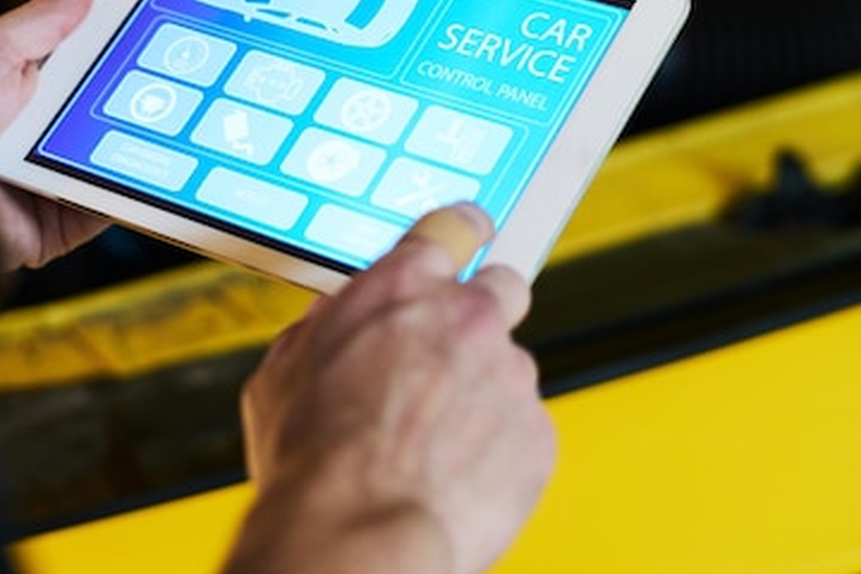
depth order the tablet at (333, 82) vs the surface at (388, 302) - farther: The tablet at (333, 82).
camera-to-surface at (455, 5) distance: 108.6 cm.
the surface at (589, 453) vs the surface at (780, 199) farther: The surface at (780, 199).
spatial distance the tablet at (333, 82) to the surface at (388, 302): 16.1 cm.
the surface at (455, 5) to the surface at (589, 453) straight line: 19.4 cm.
